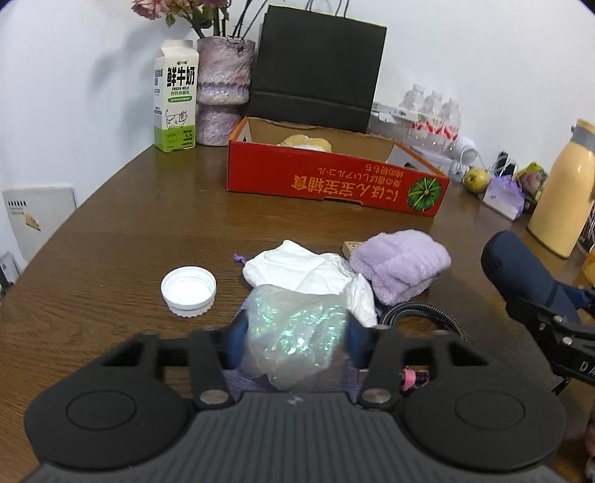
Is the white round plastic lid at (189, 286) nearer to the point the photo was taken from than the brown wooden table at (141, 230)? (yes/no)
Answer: yes
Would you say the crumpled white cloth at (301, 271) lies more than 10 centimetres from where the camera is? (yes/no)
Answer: yes
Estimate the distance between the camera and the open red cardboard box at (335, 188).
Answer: That's 37.0 centimetres.
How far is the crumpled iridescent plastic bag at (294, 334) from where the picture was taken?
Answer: Close to 12.4 centimetres.
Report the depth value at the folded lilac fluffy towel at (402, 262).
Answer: Somewhere near 19.7 centimetres.
